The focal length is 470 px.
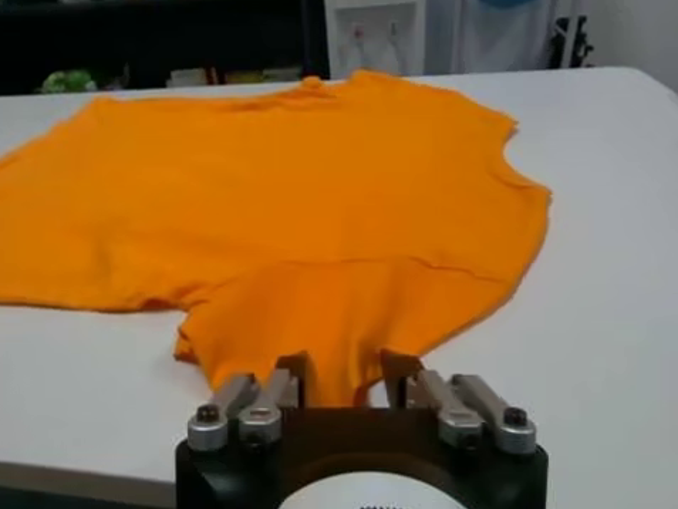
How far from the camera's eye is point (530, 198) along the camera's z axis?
35.3 centimetres

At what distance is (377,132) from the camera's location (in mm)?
481

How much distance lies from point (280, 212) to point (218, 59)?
1736 mm

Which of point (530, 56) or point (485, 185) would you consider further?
point (530, 56)

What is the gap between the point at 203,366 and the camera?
22.6cm

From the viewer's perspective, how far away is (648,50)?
1.705 metres

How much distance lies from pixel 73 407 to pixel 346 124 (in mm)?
386

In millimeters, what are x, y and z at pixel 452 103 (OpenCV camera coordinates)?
(128, -170, 527)

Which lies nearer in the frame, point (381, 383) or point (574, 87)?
point (381, 383)

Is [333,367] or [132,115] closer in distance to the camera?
[333,367]

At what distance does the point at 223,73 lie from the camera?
1845 mm

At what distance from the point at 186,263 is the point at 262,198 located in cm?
10.1

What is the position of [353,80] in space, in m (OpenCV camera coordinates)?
(0.019, -0.233, 0.623)

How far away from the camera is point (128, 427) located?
0.210m

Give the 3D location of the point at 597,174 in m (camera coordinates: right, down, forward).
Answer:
(0.208, -0.065, 0.380)

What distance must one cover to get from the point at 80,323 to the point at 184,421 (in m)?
0.109

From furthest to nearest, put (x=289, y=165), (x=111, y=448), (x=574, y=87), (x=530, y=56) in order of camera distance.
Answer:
(x=530, y=56), (x=574, y=87), (x=289, y=165), (x=111, y=448)

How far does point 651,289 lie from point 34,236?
428mm

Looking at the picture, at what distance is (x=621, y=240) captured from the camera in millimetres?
303

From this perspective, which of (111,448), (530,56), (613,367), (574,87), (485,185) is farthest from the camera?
(530,56)

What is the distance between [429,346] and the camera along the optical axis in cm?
24.4

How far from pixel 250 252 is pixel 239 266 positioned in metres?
0.017

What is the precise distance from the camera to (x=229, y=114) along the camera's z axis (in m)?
0.565
